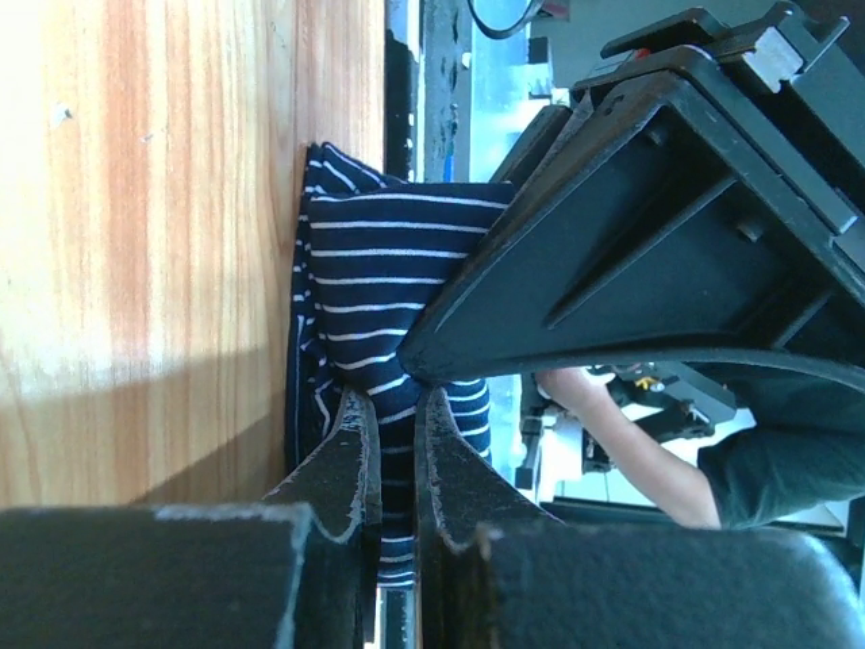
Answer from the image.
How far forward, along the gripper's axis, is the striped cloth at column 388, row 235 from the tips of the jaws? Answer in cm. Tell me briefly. Roughly 2.1 centimetres ahead of the tips.
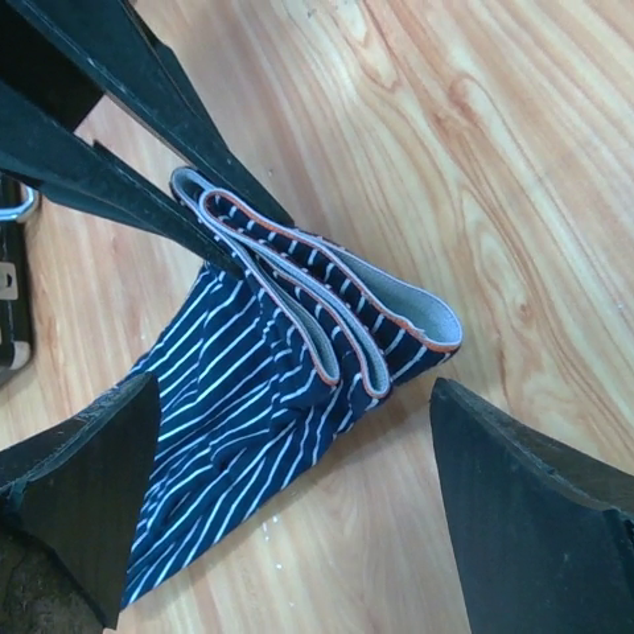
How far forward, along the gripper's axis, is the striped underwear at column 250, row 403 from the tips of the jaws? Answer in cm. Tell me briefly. Roughly 3.6 centimetres ahead of the tips.
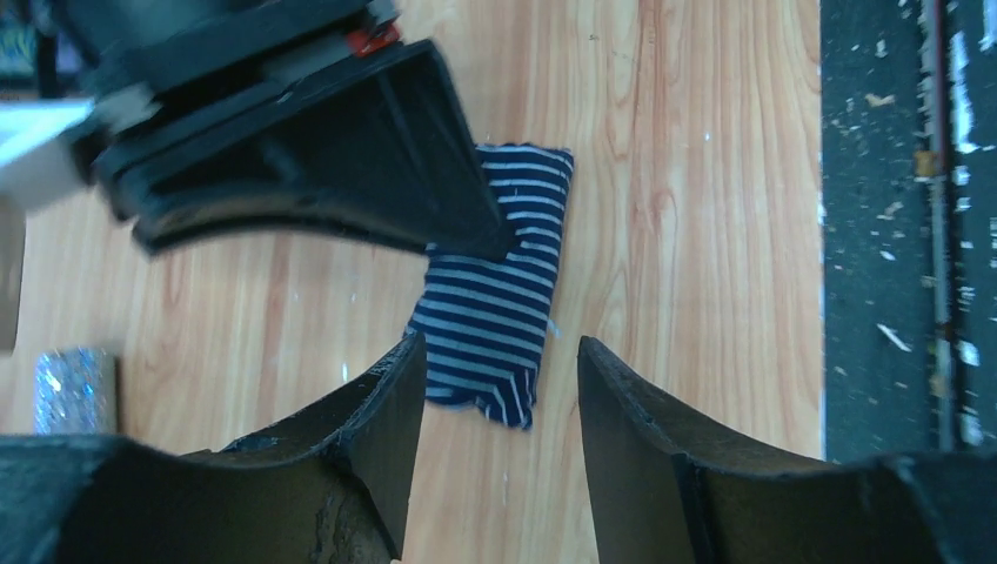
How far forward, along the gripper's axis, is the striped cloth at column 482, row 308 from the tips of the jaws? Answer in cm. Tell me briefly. Roughly 3.6 centimetres ahead of the tips.
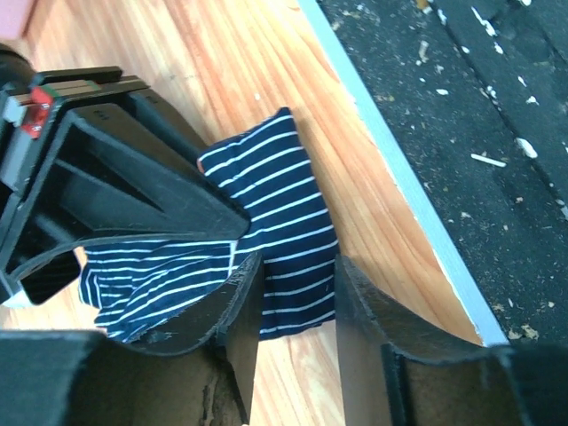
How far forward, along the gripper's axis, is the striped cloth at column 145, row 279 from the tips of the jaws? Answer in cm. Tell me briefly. Roughly 3.5 centimetres ahead of the tips.
